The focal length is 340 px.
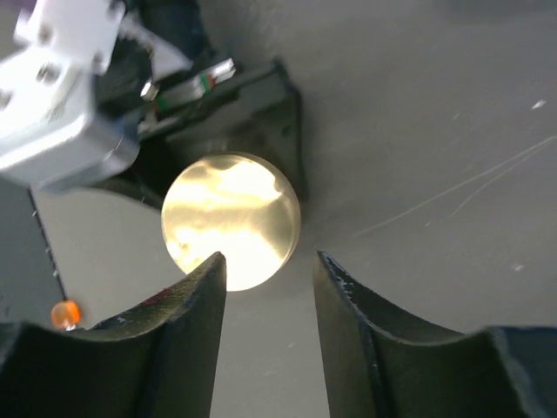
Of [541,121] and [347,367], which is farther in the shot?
[541,121]

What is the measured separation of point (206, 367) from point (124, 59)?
0.097 m

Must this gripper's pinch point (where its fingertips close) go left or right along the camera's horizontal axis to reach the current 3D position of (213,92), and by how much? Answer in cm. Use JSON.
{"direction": "left", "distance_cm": 2.6}

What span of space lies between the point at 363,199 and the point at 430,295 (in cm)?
9.0

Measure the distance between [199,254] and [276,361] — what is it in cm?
13.8

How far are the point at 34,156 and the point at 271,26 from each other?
7.73 inches

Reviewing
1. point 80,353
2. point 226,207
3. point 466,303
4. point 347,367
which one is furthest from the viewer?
point 466,303

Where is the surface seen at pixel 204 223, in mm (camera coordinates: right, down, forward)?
(-44, 7, 204)

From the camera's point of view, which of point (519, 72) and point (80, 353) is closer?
point (80, 353)

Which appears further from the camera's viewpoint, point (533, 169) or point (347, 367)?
point (533, 169)

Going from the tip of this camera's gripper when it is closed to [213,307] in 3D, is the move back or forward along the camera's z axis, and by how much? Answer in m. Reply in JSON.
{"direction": "back", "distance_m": 0.034}

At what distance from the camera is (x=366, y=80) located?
24.1cm

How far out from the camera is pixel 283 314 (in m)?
0.281

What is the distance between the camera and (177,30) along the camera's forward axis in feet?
0.570

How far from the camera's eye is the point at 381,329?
7.0 centimetres

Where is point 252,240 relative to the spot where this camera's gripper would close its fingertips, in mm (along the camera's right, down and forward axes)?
(-11, -3, 52)

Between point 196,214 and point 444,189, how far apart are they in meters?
0.174

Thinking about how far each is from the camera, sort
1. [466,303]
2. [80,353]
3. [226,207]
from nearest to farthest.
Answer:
[80,353] < [226,207] < [466,303]

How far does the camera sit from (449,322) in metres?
0.259

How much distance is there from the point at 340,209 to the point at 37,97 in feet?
0.656

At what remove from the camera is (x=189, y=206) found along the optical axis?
0.674 ft

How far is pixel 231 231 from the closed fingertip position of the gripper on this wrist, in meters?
0.059

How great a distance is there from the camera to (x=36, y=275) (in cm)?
30.9

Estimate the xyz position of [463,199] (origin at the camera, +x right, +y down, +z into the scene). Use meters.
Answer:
(0.133, -0.009, 0.243)

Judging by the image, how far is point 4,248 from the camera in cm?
30.8

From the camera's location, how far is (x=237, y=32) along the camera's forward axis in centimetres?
24.9

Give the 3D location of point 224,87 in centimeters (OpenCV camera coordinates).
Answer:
(-2.4, -5.6, 15.2)
